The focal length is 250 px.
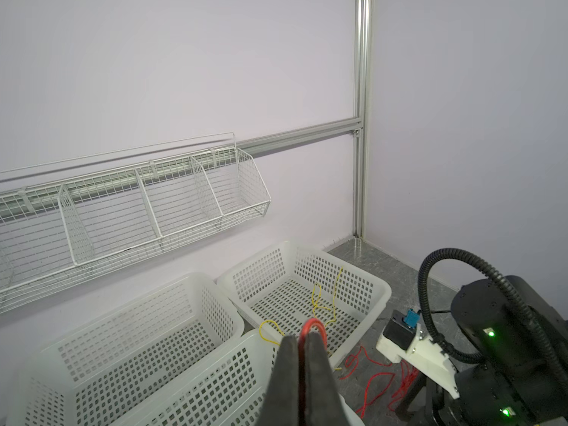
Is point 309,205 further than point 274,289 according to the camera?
Yes

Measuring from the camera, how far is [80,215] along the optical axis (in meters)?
0.510

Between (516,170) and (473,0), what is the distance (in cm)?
35.5

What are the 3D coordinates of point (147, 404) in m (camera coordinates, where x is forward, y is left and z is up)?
(0.404, 0.207, -0.271)

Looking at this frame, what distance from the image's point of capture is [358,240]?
0.924 metres

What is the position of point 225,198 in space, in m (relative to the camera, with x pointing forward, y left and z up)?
(0.652, 0.147, 0.036)

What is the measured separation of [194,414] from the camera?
0.433 meters

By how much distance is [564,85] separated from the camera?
440mm

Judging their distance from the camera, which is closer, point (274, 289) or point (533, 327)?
point (533, 327)

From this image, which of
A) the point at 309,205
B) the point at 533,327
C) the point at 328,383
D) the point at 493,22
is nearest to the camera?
the point at 328,383

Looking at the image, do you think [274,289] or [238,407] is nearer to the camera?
[238,407]

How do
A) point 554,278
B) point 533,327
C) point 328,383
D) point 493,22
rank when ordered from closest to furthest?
point 328,383, point 533,327, point 493,22, point 554,278

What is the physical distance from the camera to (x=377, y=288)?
577 mm

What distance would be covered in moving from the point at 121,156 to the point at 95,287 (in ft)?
0.903

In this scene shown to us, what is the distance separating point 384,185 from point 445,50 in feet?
1.254

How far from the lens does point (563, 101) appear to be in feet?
1.468

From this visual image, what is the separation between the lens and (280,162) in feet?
2.386

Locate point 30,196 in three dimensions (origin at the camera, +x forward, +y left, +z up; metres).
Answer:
(0.444, 0.423, 0.026)

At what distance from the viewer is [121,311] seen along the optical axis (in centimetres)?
59.4

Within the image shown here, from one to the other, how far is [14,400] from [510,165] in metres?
1.018

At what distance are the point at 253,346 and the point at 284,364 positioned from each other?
1.505 ft

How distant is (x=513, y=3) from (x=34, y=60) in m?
0.853

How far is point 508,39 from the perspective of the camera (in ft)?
1.588
